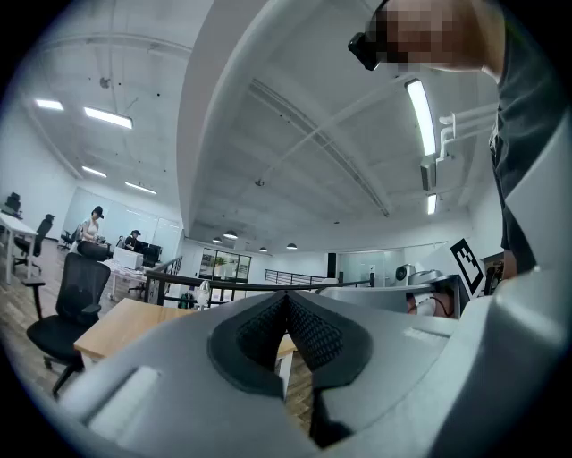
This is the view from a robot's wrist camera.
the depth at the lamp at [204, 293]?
Approximately 0.60 meters.
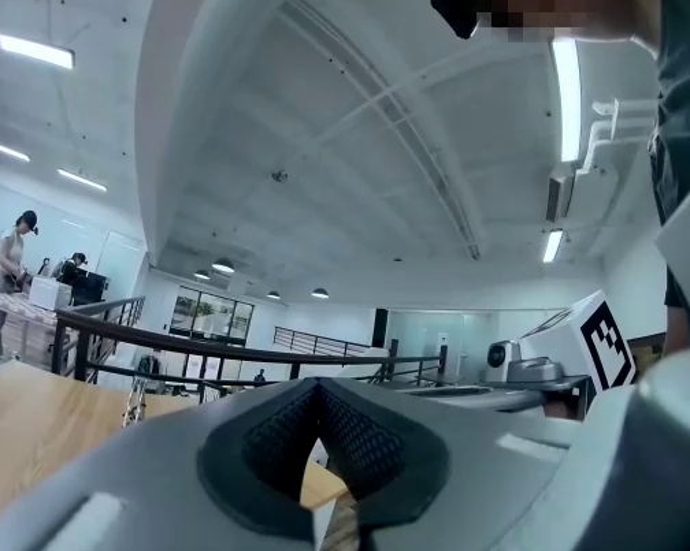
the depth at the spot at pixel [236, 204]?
Approximately 4.13 meters.
